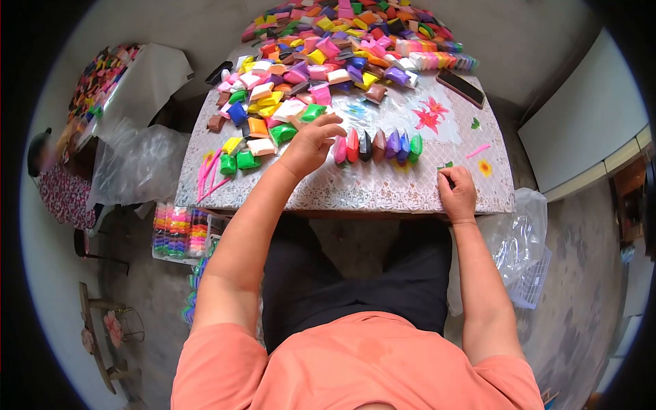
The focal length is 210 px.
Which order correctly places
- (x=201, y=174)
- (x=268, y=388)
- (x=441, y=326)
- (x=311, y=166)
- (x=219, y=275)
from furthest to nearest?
(x=201, y=174) > (x=441, y=326) > (x=311, y=166) > (x=219, y=275) > (x=268, y=388)

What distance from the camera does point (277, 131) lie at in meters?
0.452

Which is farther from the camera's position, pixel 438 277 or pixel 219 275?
pixel 438 277

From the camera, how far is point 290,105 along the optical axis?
44.5cm

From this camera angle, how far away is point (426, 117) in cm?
47.8

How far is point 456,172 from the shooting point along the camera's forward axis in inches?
15.37

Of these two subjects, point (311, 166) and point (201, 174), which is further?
point (201, 174)

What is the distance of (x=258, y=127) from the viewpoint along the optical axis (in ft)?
1.469

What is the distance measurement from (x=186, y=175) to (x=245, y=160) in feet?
0.693

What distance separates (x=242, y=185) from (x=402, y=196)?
35.8 cm

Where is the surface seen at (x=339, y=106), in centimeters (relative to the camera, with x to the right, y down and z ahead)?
(-0.1, -26.1, 49.3)

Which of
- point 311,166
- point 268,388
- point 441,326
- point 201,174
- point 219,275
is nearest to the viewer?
point 268,388

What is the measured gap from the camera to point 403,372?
0.593ft

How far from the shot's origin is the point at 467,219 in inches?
14.90

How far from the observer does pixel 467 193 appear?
37.1cm

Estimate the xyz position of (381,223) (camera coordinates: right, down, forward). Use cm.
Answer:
(20.2, 7.3, 101.3)

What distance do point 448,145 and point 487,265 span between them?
302 mm

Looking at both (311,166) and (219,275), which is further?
(311,166)

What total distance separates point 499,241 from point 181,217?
1466mm

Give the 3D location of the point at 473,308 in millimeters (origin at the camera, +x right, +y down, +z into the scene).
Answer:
(222, 166, 270)

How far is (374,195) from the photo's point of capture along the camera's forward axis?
0.433 metres

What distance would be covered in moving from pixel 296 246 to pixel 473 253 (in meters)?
0.451

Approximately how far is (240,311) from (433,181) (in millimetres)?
440
